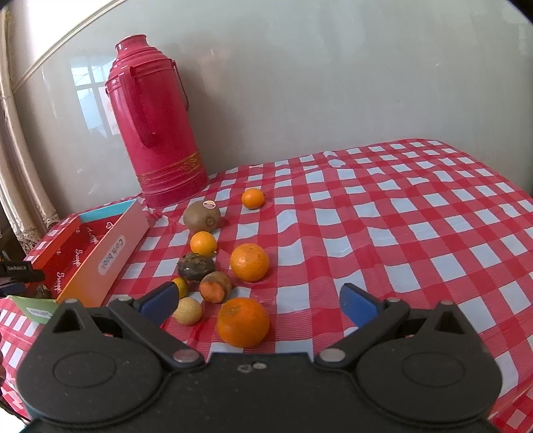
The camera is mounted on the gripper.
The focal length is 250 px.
**Question:** Give me the width of the orange at x=243, y=322, please.
(1) 6.8 cm (2) 2.6 cm (3) 1.6 cm (4) 4.2 cm
**Answer:** 4

**Question:** How far are the kiwi at x=202, y=215 and the orange at x=243, y=322 from each other?
(1) 51.9 cm (2) 19.9 cm (3) 32.1 cm
**Answer:** 2

**Question:** Depth to the orange at x=243, y=322, please.
(1) 31.7 cm (2) 17.8 cm
**Answer:** 2

**Question:** I'd like the distance from the camera to the kiwi at x=202, y=215.
(1) 5.7 cm (2) 18.8 cm (3) 10.3 cm (4) 34.3 cm
**Answer:** 4

